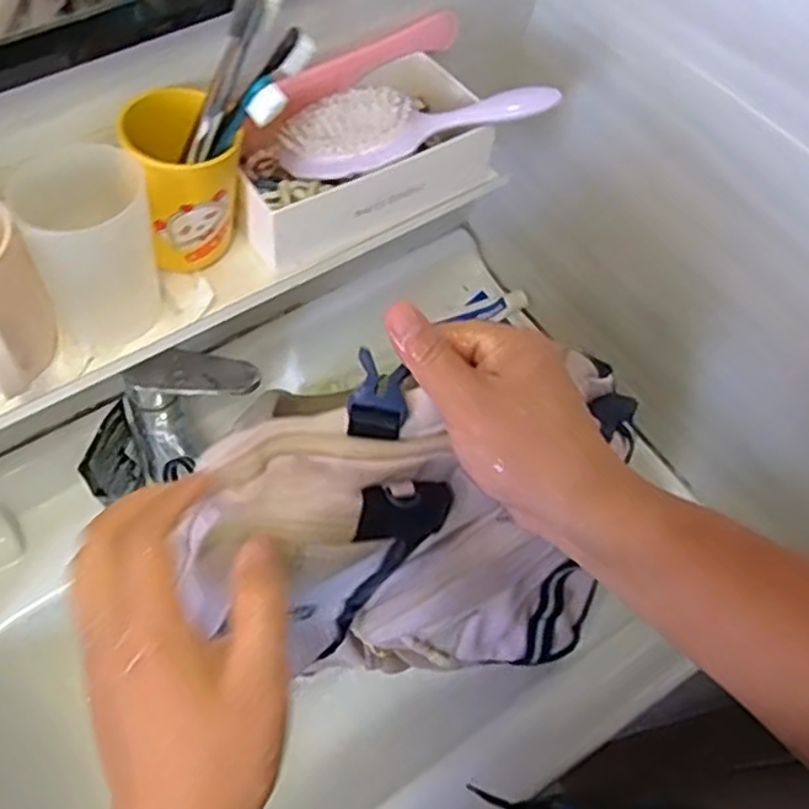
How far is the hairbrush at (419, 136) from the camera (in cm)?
53.6
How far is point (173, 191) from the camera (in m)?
0.478
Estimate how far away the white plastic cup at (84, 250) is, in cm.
49.0
